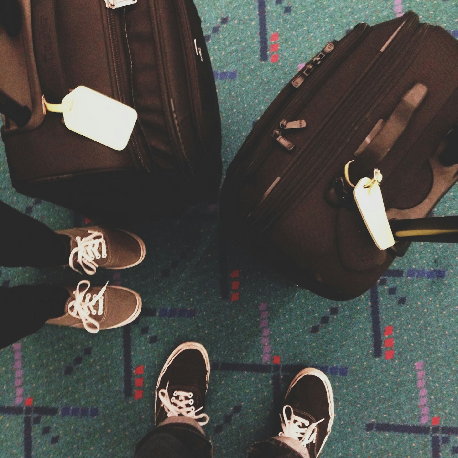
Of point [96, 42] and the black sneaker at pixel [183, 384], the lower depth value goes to point [96, 42].
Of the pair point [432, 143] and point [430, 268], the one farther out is point [430, 268].
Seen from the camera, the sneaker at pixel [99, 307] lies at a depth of 84 cm.
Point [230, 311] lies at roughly 87 cm from the camera.
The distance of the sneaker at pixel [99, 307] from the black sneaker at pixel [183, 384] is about 24 cm.
